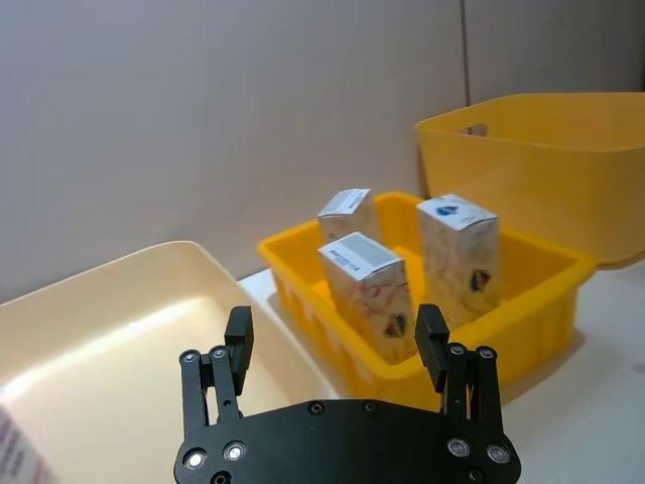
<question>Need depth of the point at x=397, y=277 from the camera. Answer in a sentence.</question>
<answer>The depth of the point at x=397, y=277 is 10.2 inches.</answer>
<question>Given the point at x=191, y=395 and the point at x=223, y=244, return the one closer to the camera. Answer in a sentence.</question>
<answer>Of the point at x=191, y=395 and the point at x=223, y=244, the one in front from the camera's view is the point at x=191, y=395.</answer>
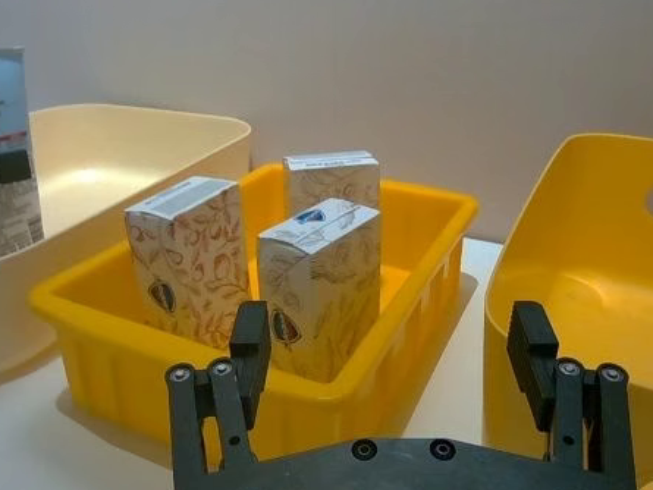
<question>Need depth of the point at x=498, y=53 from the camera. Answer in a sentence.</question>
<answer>The depth of the point at x=498, y=53 is 17.5 inches.</answer>
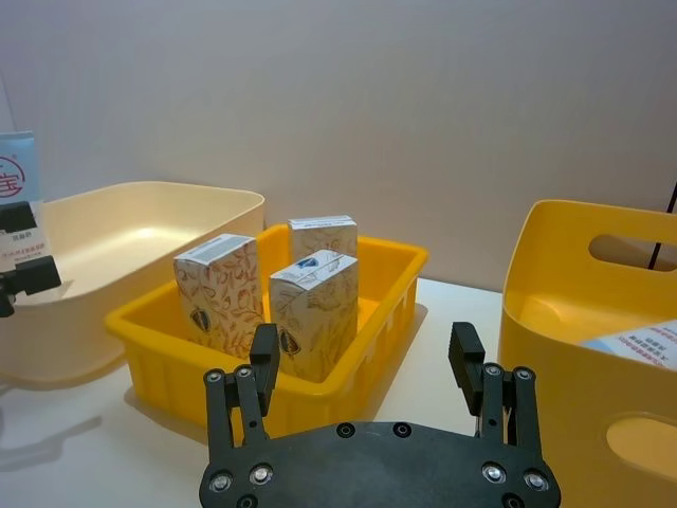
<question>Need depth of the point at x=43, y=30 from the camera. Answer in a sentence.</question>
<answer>The depth of the point at x=43, y=30 is 24.7 inches.</answer>
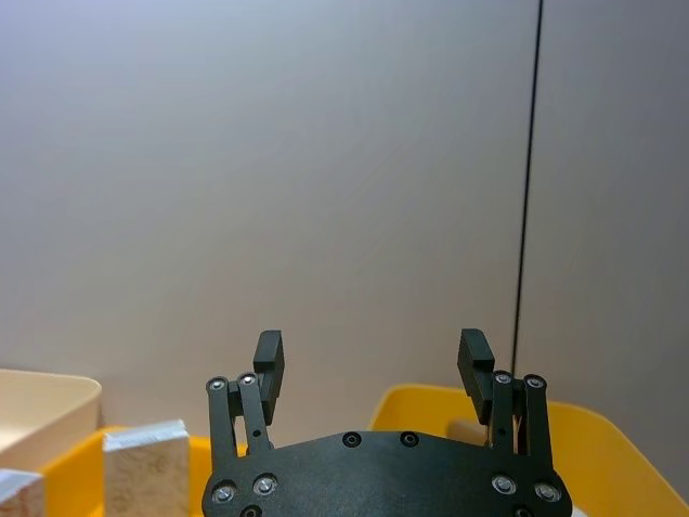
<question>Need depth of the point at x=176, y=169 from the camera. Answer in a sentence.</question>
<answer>The depth of the point at x=176, y=169 is 18.5 inches.</answer>
